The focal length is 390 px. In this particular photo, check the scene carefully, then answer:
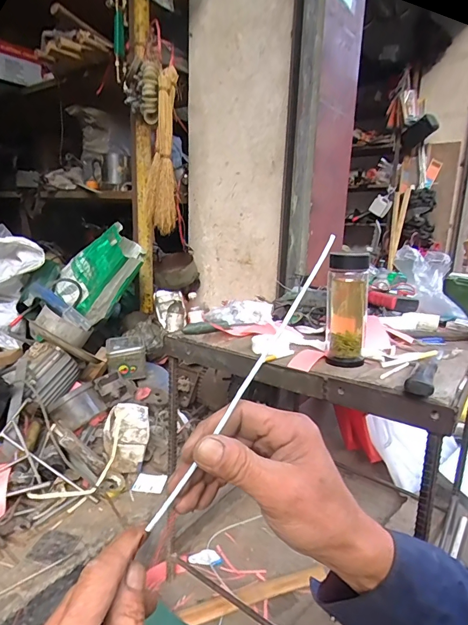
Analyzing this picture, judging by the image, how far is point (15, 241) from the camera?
130.7 centimetres

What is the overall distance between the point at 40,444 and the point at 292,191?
1.040 meters

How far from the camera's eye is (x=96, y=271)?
4.272ft

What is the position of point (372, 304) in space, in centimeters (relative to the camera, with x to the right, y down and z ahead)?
(32.1, -1.8, 91.4)

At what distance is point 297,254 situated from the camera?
1.292m

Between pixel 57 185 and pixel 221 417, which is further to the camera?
pixel 57 185

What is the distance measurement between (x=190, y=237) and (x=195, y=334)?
0.919m

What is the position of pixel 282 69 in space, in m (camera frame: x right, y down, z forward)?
(0.172, -0.866, 1.406)

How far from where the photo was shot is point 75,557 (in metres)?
0.786

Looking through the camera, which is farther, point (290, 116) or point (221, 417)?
point (290, 116)

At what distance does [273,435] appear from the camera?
0.867 ft

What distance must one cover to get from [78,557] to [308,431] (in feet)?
2.471

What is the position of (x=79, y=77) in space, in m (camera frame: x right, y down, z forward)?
(-0.640, -0.976, 1.639)

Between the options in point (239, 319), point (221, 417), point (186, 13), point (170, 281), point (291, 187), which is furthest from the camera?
point (186, 13)

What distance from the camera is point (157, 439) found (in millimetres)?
1146

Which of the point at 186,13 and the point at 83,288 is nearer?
the point at 83,288

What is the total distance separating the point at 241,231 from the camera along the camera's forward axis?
58.41 inches

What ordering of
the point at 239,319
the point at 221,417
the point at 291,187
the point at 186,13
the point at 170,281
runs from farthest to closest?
the point at 186,13, the point at 170,281, the point at 291,187, the point at 239,319, the point at 221,417

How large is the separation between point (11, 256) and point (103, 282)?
0.331 m

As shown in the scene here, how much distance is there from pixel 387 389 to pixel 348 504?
337 millimetres

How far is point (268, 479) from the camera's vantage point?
0.247 metres

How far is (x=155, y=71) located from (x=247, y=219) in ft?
1.868

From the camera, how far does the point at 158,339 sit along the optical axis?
53.96 inches
